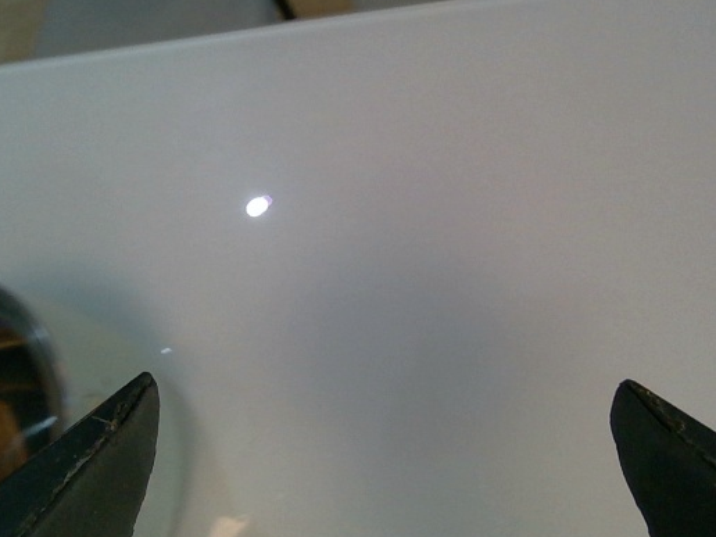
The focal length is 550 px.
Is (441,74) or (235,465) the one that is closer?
(235,465)

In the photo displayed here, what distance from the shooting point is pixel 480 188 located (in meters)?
0.45

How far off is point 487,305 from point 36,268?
1.260 ft

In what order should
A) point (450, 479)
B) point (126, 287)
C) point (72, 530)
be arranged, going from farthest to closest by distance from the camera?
point (126, 287) → point (450, 479) → point (72, 530)

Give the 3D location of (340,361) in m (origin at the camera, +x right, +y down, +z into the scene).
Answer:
(-0.013, 0.068, 0.405)

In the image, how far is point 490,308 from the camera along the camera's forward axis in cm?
40.5

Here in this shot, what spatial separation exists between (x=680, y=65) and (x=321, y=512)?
444 mm

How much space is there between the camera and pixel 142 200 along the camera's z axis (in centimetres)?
48.9

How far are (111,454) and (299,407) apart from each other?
0.32 meters

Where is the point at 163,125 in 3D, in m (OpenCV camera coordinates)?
(-0.186, -0.136, 0.520)

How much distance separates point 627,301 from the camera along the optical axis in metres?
0.39

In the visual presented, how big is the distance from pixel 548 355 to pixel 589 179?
5.73 inches

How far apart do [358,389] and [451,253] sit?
0.13 metres

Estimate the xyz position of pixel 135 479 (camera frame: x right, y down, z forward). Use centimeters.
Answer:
(-3.7, 3.5, 8.9)

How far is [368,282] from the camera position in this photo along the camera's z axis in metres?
0.43

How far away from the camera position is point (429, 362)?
0.39 meters

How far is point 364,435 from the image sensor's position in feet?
1.24

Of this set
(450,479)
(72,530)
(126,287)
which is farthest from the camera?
(126,287)

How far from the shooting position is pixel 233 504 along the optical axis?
37.6 centimetres

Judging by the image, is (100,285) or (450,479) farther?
(100,285)

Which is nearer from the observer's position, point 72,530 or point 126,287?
point 72,530

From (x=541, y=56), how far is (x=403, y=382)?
1.004ft

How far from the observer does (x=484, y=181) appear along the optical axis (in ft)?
1.47
